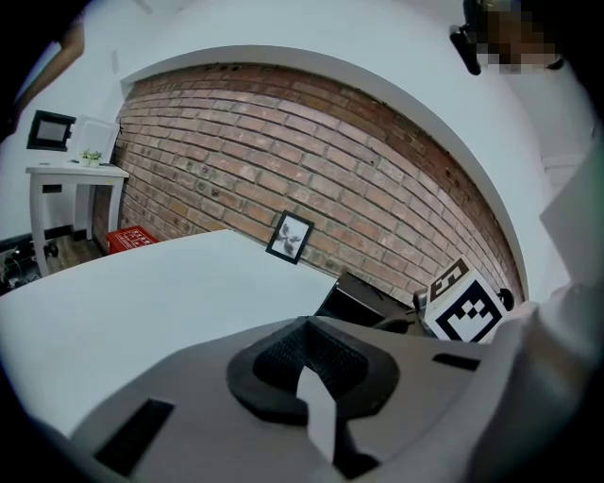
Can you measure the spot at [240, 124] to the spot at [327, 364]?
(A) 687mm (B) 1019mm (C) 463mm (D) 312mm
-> (A)
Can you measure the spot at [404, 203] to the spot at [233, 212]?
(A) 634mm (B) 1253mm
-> (A)
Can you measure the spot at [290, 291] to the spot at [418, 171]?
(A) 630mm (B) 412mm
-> (A)
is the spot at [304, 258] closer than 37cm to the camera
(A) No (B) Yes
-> (A)
